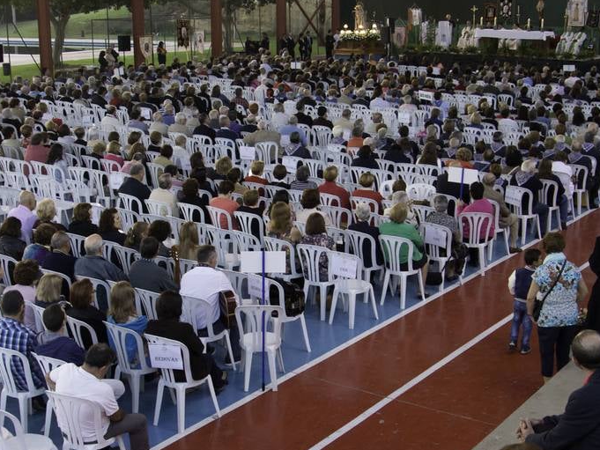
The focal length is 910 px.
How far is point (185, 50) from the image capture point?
3477 centimetres

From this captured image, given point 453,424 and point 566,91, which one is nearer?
point 453,424

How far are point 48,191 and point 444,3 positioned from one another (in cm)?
3281

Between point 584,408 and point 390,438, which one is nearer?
point 584,408

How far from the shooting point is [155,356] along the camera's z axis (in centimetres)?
625

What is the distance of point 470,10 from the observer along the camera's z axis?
40.4 meters

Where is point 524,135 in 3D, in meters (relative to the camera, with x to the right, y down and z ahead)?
(3.44, -1.37, 13.98)

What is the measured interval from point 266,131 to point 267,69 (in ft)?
34.4

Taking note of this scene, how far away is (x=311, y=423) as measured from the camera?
6603 mm

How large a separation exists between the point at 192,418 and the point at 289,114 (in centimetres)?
1015

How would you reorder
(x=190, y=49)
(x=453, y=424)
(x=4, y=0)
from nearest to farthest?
(x=453, y=424), (x=4, y=0), (x=190, y=49)

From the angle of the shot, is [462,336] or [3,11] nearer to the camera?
[462,336]

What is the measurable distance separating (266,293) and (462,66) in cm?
2447

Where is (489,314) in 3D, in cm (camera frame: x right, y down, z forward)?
(187, 89, 893)

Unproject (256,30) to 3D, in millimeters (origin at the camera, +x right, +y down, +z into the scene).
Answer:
(-1637, -7435, 35686)

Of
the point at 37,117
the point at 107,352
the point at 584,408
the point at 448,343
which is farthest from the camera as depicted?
the point at 37,117

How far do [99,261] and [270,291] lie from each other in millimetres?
1499

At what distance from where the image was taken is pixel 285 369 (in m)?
7.60

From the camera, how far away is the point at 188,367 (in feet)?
20.6

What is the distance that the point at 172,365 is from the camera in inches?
245

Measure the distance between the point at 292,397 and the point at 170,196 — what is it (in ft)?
11.7

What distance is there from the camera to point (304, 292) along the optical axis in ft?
28.0

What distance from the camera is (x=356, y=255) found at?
8.65 m
